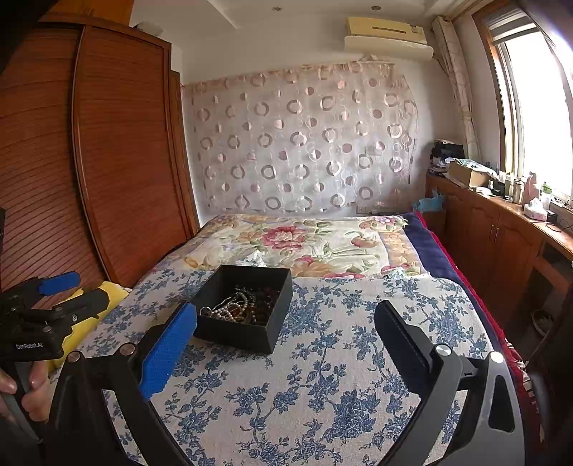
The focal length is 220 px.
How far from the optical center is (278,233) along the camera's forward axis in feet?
4.410

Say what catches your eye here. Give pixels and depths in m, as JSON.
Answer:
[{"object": "box", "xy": [232, 332], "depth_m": 0.255}]

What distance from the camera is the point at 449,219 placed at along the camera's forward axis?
1456 millimetres

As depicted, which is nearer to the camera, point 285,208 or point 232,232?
point 232,232

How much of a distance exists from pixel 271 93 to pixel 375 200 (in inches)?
57.33

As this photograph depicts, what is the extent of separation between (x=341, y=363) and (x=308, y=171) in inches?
78.32

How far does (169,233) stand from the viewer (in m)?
1.231

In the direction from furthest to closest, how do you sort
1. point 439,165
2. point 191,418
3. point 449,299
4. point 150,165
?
point 439,165
point 150,165
point 449,299
point 191,418

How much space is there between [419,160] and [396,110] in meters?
0.543

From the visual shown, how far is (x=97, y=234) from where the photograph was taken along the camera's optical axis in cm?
69.4

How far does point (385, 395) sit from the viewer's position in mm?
182

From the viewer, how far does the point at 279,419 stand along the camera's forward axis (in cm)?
17.6

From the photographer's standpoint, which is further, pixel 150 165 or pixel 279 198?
pixel 279 198

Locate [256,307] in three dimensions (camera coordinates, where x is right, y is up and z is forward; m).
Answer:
(-0.043, -0.098, 0.317)

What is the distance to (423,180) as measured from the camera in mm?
1837

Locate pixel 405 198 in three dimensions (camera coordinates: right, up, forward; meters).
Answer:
(1.203, 0.430, 1.945)

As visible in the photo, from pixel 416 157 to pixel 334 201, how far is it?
965 mm

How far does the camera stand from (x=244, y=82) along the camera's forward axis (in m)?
1.737
